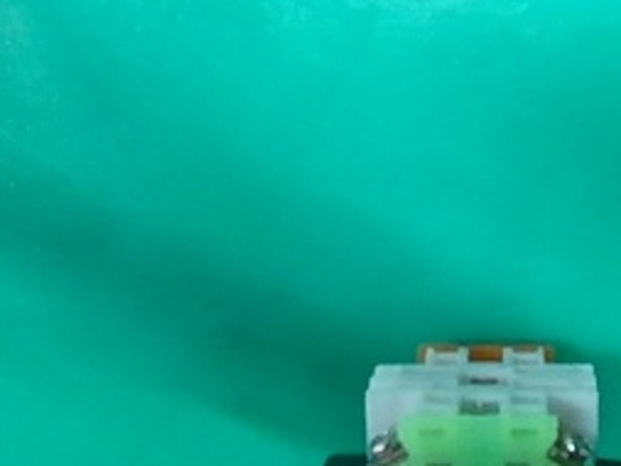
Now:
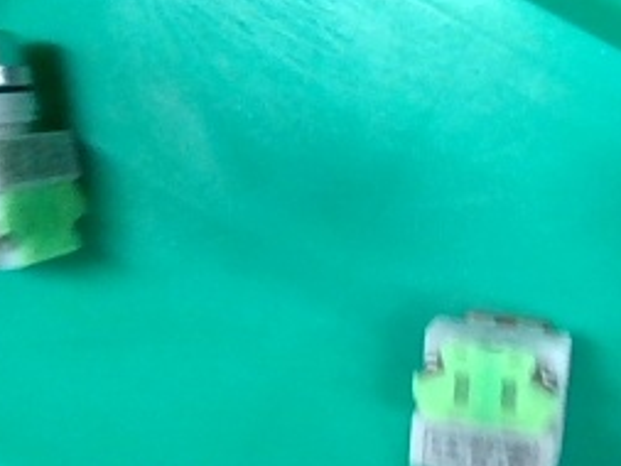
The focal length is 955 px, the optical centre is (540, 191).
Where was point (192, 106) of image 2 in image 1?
out of view
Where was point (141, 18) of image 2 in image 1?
out of view
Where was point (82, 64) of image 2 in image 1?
out of view
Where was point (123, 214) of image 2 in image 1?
out of view
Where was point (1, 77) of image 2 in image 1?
out of view
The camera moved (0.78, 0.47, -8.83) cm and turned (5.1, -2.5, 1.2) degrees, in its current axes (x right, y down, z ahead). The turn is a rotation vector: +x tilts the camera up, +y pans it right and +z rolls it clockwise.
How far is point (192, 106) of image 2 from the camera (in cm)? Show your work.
Match in image 1: out of view, so can't triangulate
Depth ≈ 26.6 cm
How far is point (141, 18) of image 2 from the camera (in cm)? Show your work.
Match in image 1: out of view, so can't triangulate
Depth ≈ 26.4 cm
